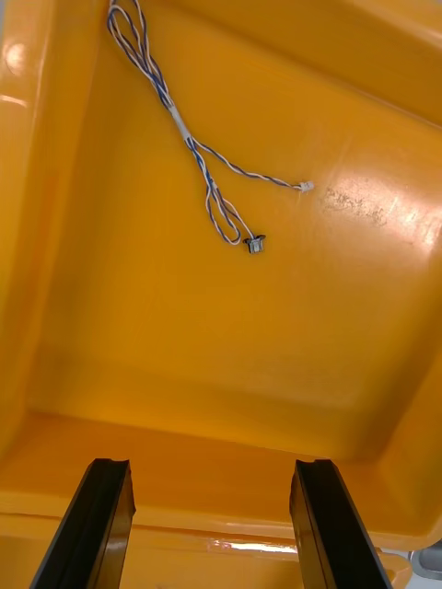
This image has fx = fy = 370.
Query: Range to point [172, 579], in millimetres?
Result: 340
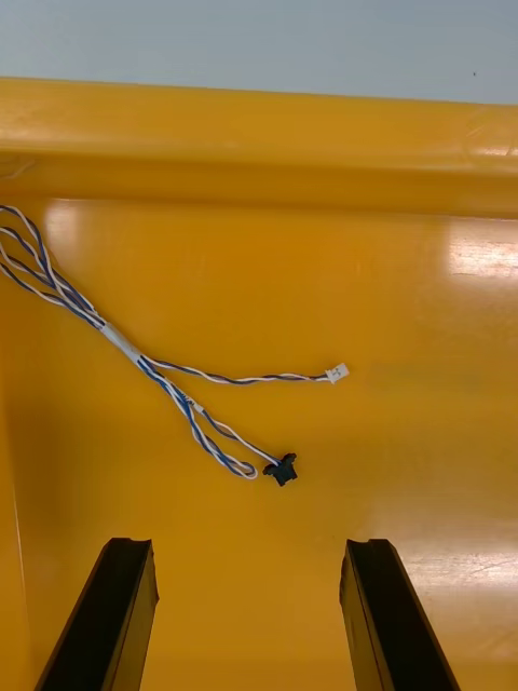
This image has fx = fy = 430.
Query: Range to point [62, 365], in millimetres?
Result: 172
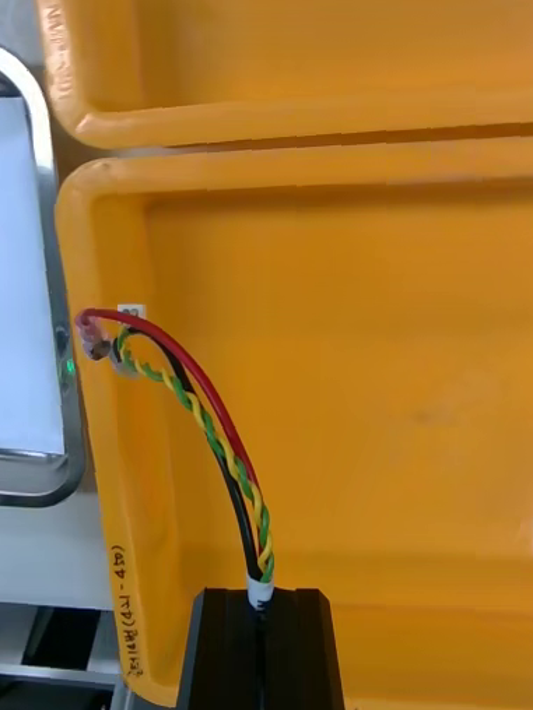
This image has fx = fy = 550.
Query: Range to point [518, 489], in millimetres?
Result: 330
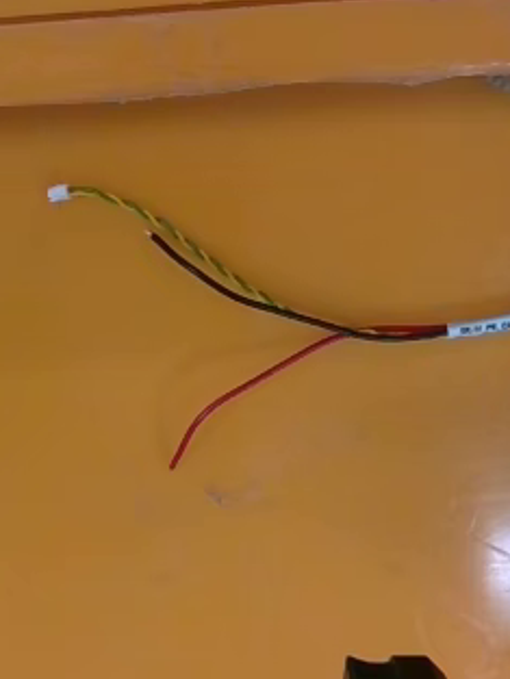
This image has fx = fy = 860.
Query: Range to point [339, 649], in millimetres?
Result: 305
